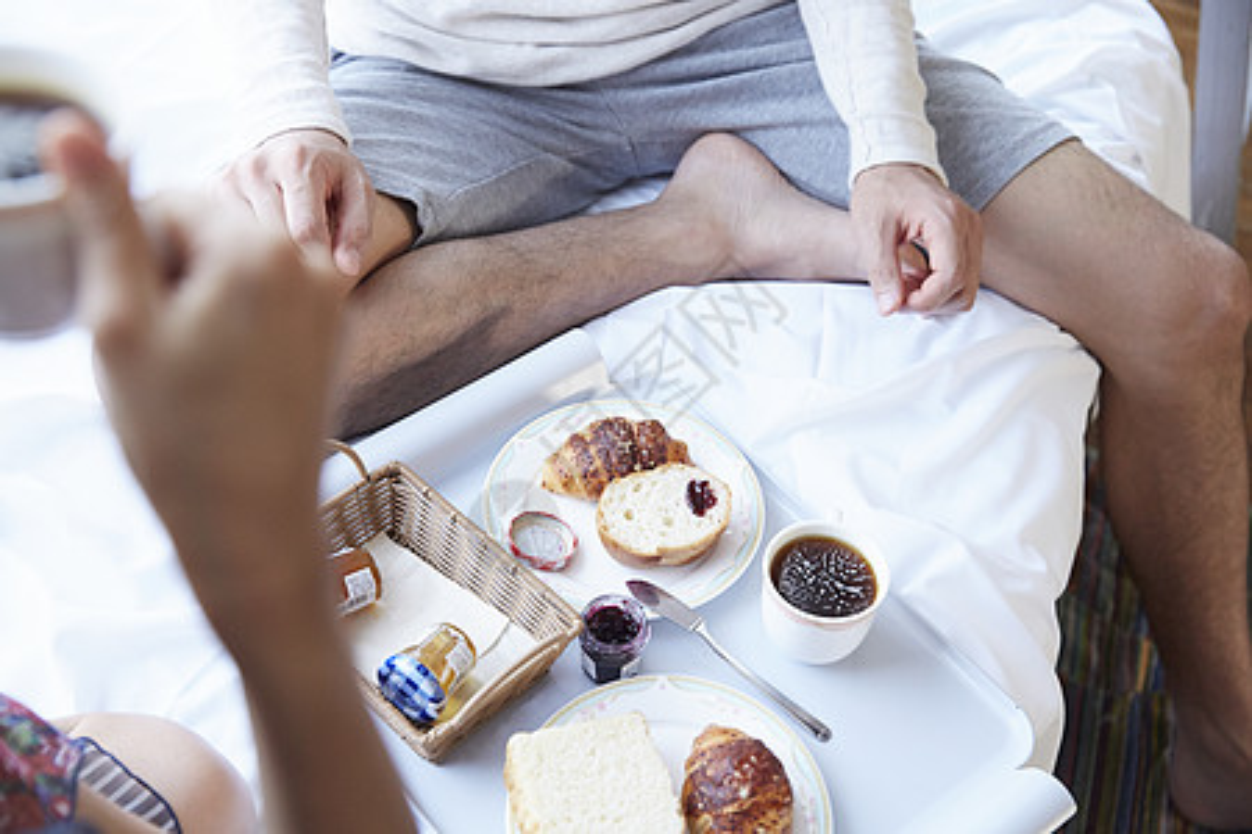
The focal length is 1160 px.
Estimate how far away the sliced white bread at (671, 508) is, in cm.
98.0
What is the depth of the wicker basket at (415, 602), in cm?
92.6
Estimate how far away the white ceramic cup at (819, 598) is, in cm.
89.8
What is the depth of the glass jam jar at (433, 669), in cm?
83.2
